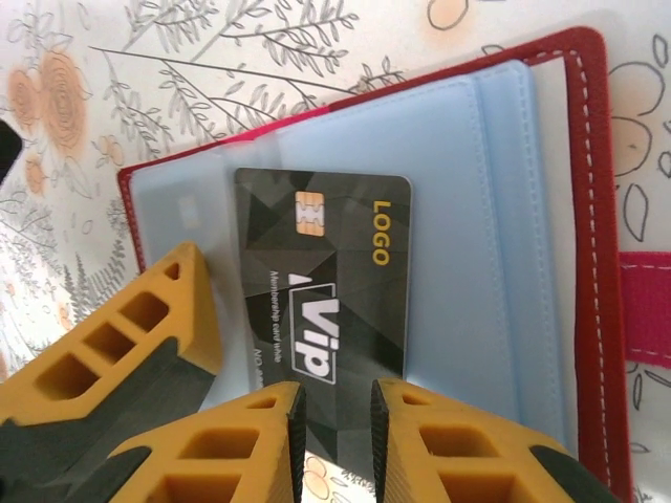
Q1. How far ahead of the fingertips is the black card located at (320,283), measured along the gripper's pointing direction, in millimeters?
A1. about 26 millimeters

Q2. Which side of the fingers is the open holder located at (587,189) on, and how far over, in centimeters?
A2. 4.6 centimeters right

